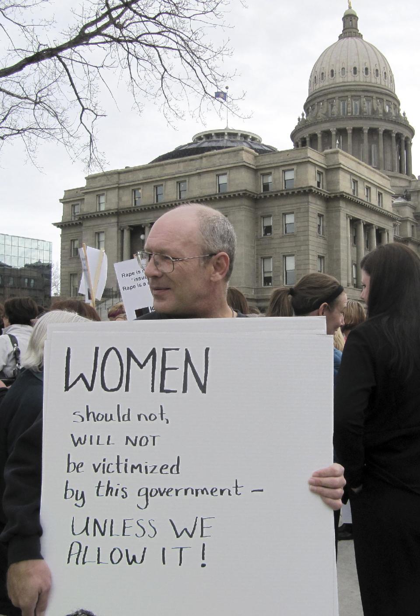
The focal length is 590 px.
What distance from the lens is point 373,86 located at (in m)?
74.5

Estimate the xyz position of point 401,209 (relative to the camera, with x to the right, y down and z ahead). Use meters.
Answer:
(21.68, -11.10, 66.56)

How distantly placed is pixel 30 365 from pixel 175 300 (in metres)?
0.63

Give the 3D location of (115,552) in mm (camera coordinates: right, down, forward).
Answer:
(-269, 693, 1674)

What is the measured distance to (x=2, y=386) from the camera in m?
3.27

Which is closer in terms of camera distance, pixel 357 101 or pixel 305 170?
pixel 305 170

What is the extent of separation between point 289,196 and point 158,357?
150ft

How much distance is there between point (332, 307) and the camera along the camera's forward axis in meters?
3.99

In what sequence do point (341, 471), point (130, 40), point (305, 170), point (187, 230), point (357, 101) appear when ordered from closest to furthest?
1. point (341, 471)
2. point (187, 230)
3. point (130, 40)
4. point (305, 170)
5. point (357, 101)

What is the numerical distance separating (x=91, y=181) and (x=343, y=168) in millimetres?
23199

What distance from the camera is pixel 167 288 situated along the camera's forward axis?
7.72ft

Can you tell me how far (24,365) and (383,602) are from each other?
5.79 ft

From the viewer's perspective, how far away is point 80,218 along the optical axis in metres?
54.8

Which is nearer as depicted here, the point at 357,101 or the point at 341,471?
the point at 341,471

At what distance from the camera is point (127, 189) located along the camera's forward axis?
52469mm

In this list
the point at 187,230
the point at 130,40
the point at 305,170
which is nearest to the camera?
the point at 187,230

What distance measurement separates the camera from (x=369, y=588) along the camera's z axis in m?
2.48

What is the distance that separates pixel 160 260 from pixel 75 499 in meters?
0.98

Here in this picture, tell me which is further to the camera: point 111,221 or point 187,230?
point 111,221

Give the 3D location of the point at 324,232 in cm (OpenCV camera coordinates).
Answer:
(929, -609, 4781)

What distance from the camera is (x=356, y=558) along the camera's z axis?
8.36 ft

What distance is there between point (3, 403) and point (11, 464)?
1.62ft

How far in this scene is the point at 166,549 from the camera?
5.44ft
